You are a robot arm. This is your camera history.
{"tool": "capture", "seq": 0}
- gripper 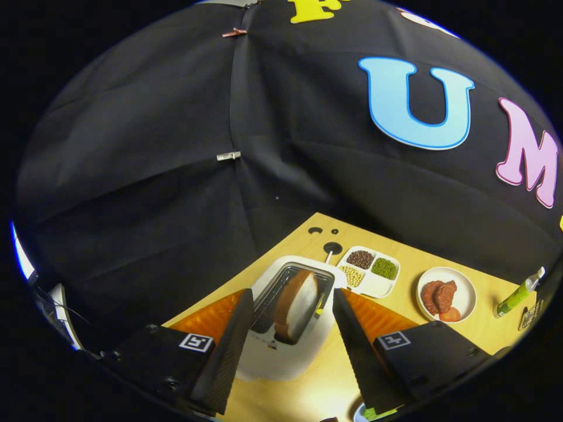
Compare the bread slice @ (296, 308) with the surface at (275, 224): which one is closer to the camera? bread slice @ (296, 308)
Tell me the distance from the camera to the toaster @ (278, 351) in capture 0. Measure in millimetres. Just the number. 149
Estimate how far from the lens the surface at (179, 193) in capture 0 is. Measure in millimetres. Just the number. 571
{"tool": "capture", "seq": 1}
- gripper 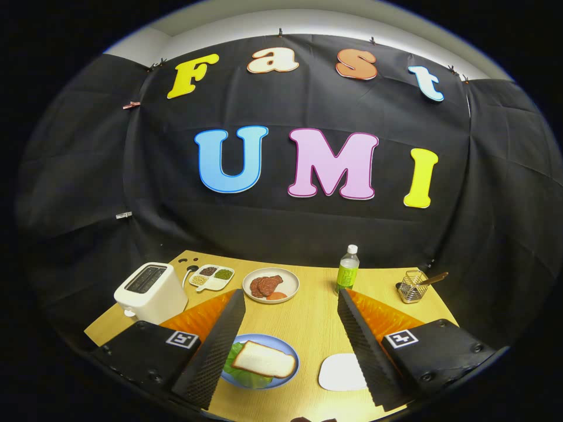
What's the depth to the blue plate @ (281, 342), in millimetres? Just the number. 364
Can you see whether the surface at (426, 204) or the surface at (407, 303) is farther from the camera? surface at (426, 204)
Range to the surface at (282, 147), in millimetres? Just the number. 705
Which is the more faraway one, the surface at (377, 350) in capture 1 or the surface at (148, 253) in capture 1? surface at (148, 253) in capture 1
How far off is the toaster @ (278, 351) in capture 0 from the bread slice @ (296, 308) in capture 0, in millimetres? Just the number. 65
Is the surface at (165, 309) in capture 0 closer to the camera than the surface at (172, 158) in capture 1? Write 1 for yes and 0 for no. 1
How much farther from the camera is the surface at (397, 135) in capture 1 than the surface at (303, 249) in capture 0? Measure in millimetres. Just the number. 108
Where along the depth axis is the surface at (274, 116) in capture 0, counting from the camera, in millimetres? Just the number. 616
